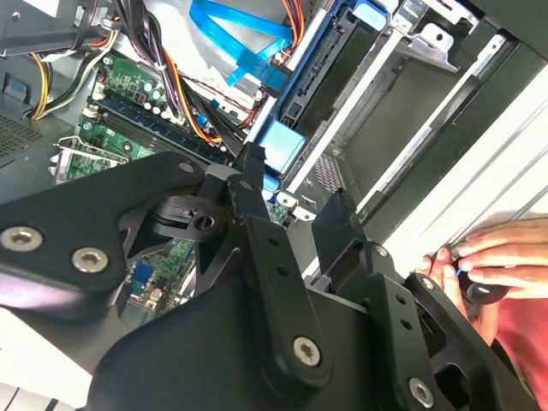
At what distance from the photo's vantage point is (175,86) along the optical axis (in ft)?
0.879

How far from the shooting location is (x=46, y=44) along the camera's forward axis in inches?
8.78

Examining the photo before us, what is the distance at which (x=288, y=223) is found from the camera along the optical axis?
381mm

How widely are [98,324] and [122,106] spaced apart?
0.301m

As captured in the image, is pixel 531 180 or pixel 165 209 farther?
pixel 531 180

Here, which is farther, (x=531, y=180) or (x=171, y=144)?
(x=531, y=180)

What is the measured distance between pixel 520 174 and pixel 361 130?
7.60 inches

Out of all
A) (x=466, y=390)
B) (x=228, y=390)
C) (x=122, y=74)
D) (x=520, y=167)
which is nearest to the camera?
(x=228, y=390)

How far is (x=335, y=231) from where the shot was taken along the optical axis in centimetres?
13.6

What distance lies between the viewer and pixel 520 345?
59.0 cm

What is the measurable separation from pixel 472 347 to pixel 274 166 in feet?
0.464

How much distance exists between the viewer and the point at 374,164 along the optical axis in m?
0.270

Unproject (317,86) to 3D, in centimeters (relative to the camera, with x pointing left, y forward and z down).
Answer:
(-2.5, 18.9, -6.5)

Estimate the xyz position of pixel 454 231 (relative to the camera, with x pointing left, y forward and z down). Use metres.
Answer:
(-0.222, 0.413, 0.034)

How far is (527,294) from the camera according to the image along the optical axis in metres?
0.366

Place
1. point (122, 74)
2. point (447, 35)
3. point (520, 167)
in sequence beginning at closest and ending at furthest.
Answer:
point (447, 35) → point (122, 74) → point (520, 167)

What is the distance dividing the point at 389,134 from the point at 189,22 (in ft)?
0.682

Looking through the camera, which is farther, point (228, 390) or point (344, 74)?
point (344, 74)

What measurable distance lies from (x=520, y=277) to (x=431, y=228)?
10.2cm

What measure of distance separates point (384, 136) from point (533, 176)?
0.733 feet

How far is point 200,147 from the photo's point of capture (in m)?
0.337

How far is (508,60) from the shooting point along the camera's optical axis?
0.159 meters

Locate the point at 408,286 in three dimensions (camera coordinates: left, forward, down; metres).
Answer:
(-0.047, 0.117, 0.029)
